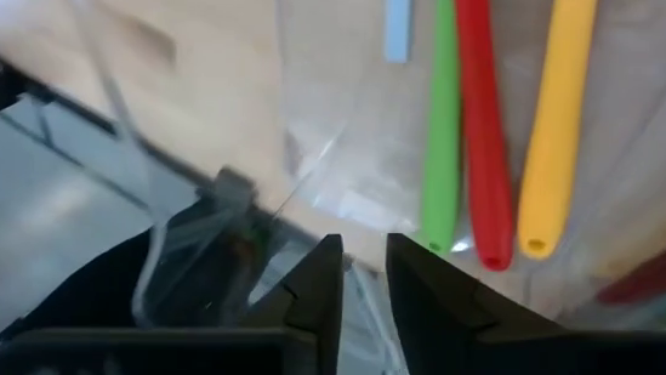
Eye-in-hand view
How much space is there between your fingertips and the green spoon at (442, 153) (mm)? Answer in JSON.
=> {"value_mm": 83}
